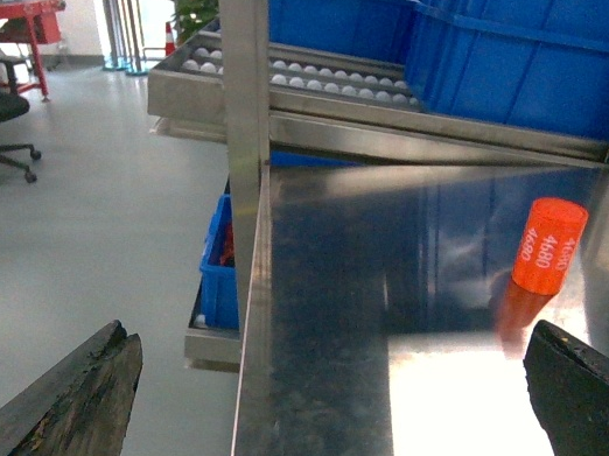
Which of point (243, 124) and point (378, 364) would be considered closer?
point (378, 364)

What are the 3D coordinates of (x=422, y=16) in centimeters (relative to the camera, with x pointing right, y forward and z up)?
(24.3, 97.7, 43.7)

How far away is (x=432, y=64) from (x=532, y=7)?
182 mm

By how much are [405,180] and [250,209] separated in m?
0.255

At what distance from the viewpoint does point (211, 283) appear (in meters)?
1.006

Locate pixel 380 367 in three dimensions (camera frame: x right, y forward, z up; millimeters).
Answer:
(60, 369, -110)

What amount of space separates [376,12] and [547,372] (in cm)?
124.0

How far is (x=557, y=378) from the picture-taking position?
91 mm

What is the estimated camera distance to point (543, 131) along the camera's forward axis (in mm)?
809

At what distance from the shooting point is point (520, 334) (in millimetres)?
412

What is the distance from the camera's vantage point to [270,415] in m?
0.323

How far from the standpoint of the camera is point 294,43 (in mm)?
1210

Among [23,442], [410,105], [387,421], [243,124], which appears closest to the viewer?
[23,442]

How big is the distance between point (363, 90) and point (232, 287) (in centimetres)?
50.5

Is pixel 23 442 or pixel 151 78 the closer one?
pixel 23 442

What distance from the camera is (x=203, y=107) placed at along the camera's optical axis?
2.444ft

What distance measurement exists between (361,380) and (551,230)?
0.229 m

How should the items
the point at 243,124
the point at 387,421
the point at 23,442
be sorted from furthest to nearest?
the point at 243,124 → the point at 387,421 → the point at 23,442

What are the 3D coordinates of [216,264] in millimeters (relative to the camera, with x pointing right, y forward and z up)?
(-209, 1104, -85)

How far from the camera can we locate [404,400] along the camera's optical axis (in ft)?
1.118

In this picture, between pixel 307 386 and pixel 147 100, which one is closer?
pixel 307 386

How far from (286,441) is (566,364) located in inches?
9.96

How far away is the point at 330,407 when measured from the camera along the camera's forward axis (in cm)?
33.2
